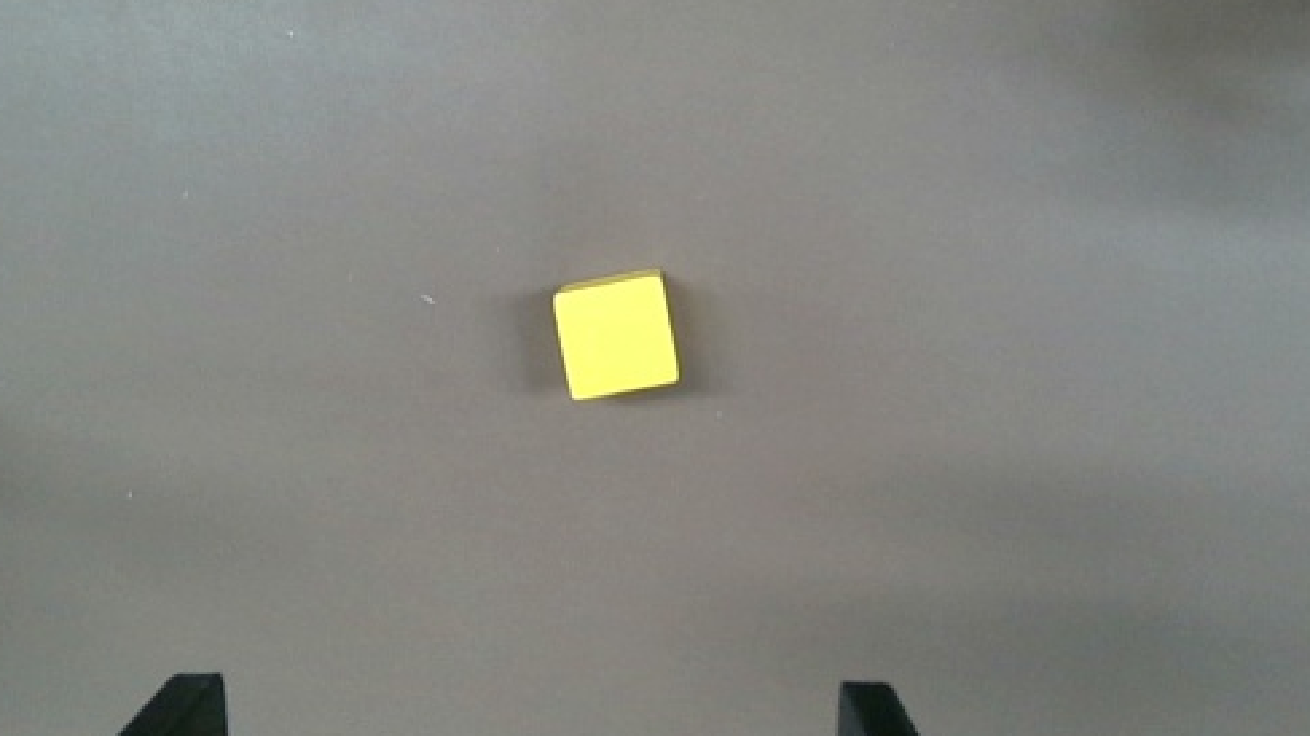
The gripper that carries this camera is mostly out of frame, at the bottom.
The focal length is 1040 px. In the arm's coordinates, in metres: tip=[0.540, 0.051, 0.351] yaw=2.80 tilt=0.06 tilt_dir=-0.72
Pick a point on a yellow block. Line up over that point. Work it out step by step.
Yellow block: pixel (618, 339)
Going straight down, the gripper lands at: (615, 396)
Gap right in the picture ≈ 0.003 m
Gap up in the picture ≈ 0.025 m
Picture right, in the arm's axes = (cos(yaw), sin(yaw)) = (cos(2.80), sin(2.80)) = (-0.942, 0.335)
Picture up, in the arm's axes = (-sin(yaw), cos(yaw)) = (-0.335, -0.942)
Move = gap right · picture right + gap up · picture up = 0.003 · (-0.942, 0.335) + 0.025 · (-0.335, -0.942) = (-0.011, -0.023) m
Target = tip + move = (0.540, 0.051) + (-0.011, -0.023) = (0.529, 0.028) m
Distance to move = √((-0.011)² + (-0.023)²) = 0.025 m
Lined up before the move (within 0.02 m)? 0.025 ≥ 0.02, so no
